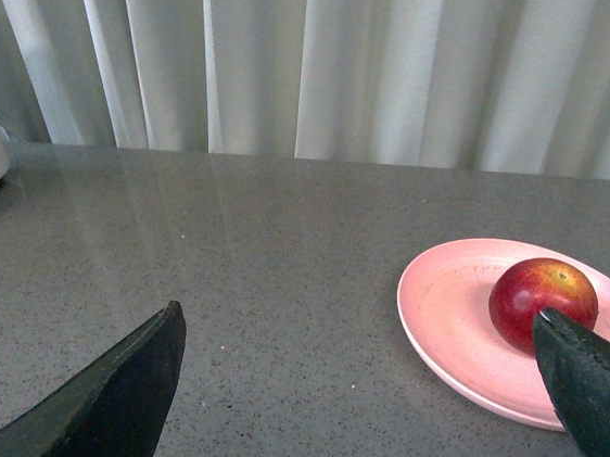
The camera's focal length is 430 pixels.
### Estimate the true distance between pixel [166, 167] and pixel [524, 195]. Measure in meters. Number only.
0.568

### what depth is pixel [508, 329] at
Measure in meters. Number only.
0.358

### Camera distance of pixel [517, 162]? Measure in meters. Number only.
0.687

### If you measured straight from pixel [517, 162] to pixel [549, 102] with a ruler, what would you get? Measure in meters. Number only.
0.103

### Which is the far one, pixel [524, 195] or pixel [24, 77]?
pixel [24, 77]

